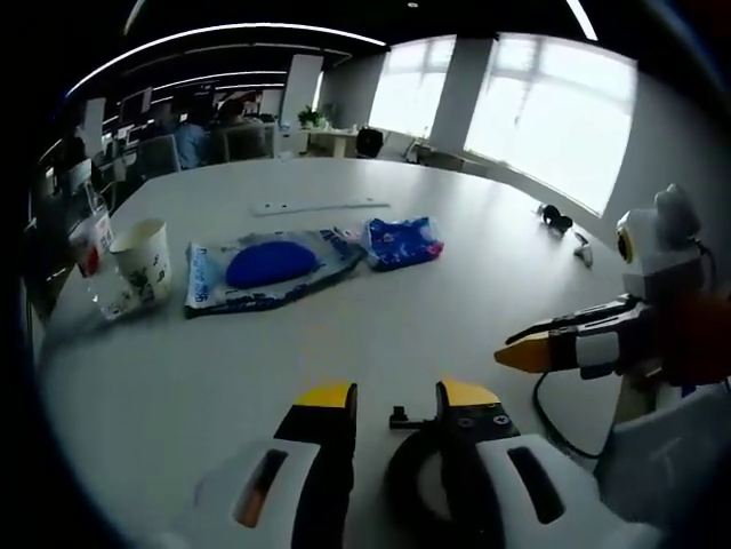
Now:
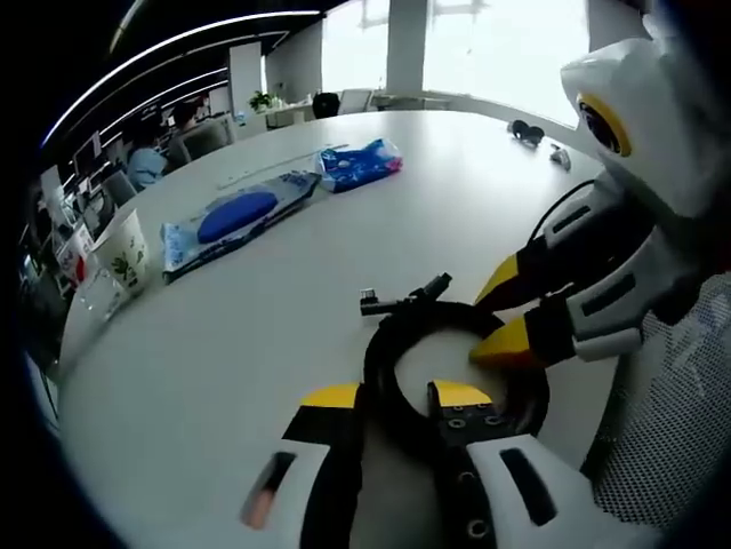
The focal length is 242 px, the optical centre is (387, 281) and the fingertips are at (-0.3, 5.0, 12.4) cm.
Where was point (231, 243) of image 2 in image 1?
[263, 300]
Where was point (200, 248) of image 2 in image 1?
[228, 293]
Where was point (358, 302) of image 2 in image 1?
[388, 417]
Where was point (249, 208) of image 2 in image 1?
[286, 263]
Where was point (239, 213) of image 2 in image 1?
[275, 264]
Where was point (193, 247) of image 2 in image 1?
[220, 287]
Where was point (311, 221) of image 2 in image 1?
[349, 298]
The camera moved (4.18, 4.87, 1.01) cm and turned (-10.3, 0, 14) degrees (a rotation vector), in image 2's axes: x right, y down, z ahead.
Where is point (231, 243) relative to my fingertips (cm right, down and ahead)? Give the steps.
In image 1: (263, 300)
Lens distortion: too large to triangulate
Depth ≈ 20.9 cm
Right of the camera ≈ -16.1 cm
Down from the camera ≈ -4.0 cm
From the fingertips = (right, down, depth) - fingertips = (-16.1, -4.0, 20.9) - (-0.3, 5.0, 12.4) = (-15.8, -9.0, 8.5) cm
Would closing now pinch that exact spot? no
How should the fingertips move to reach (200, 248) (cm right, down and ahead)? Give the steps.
In image 1: (228, 293)
Lens distortion: too large to triangulate
Depth ≈ 20.4 cm
Right of the camera ≈ -20.5 cm
Down from the camera ≈ -3.6 cm
From the fingertips = (right, down, depth) - fingertips = (-20.5, -3.6, 20.4) - (-0.3, 5.0, 12.4) = (-20.2, -8.6, 8.0) cm
Would closing now pinch that exact spot? no
